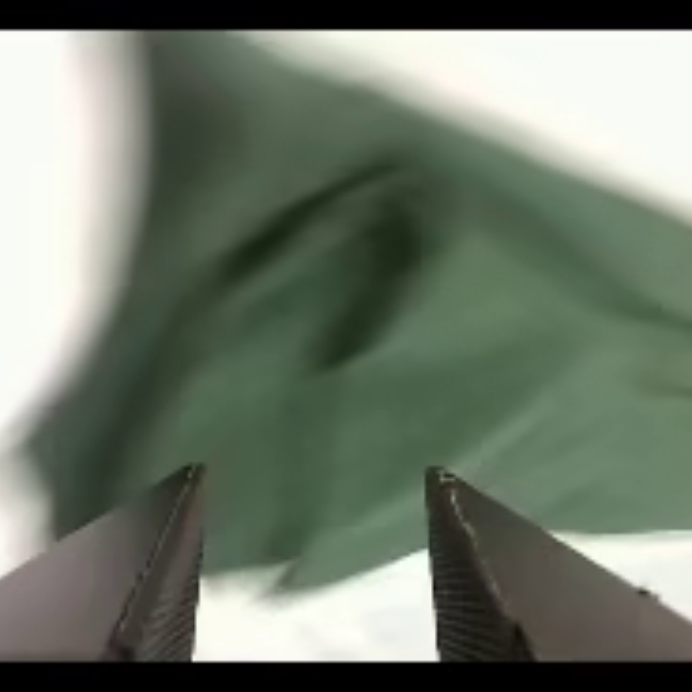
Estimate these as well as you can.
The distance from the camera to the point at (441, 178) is 11.7 inches.
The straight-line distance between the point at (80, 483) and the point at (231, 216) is 3.7 inches.
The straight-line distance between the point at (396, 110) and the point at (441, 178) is 1.2 inches.
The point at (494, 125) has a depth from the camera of 11.7 inches.
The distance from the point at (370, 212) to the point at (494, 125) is 2.1 inches.
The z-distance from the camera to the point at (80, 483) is 10.8 inches.
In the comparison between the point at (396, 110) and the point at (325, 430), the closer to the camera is the point at (396, 110).
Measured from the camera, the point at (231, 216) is 10.3 inches away.
